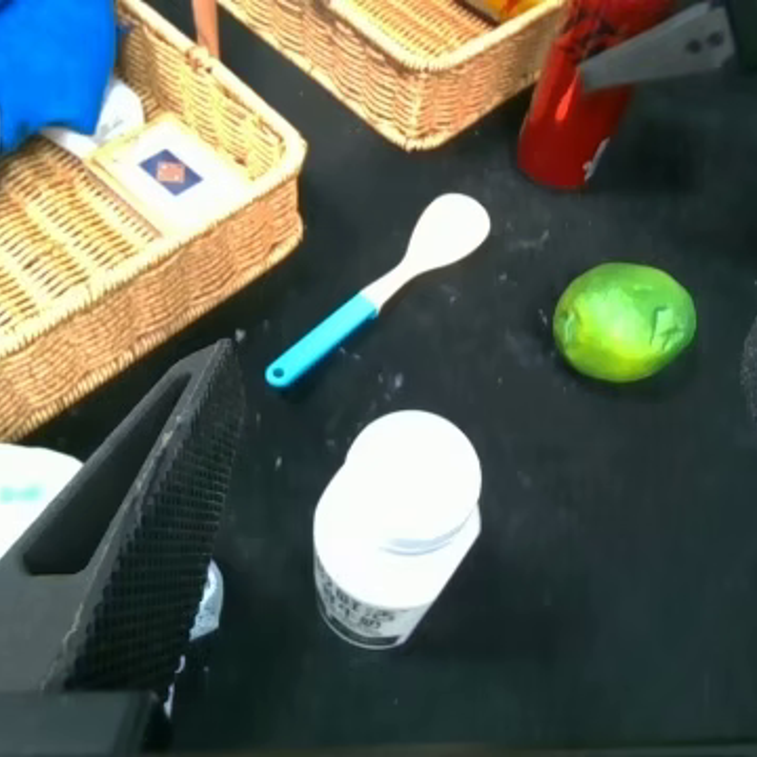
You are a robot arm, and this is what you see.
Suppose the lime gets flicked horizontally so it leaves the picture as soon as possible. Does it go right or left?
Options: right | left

right

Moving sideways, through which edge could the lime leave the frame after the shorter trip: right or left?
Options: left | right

right

